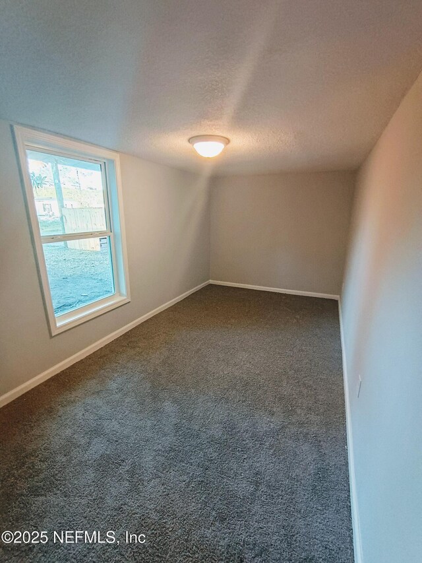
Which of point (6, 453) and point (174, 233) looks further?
point (174, 233)

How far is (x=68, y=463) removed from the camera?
1.61m

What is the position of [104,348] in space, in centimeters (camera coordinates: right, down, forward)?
(-120, 76, 291)

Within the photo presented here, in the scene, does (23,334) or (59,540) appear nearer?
(59,540)

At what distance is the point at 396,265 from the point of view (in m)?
1.25

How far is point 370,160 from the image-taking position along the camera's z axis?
2547 mm

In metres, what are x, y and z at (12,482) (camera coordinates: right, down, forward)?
(-1.14, 1.16, 1.49)

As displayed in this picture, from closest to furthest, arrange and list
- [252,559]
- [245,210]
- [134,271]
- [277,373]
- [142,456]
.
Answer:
1. [252,559]
2. [142,456]
3. [277,373]
4. [134,271]
5. [245,210]

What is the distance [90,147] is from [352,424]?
3.22 m

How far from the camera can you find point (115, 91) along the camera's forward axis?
137cm

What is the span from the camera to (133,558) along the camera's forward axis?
1.18 m

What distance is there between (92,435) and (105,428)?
91mm

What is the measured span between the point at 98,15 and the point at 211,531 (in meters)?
2.19

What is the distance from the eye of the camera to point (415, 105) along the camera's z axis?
1.21 metres

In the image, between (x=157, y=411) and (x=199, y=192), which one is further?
(x=199, y=192)

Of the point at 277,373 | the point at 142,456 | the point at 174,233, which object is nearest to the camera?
the point at 142,456

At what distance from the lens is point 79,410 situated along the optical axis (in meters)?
2.04

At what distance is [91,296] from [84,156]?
1.47 m

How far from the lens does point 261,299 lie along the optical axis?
445 cm

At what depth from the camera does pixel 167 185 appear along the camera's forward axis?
12.0 feet

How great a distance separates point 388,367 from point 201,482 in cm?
122

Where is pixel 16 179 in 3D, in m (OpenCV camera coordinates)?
(-1.49, -0.79, 1.98)

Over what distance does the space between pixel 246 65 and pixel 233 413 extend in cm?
217
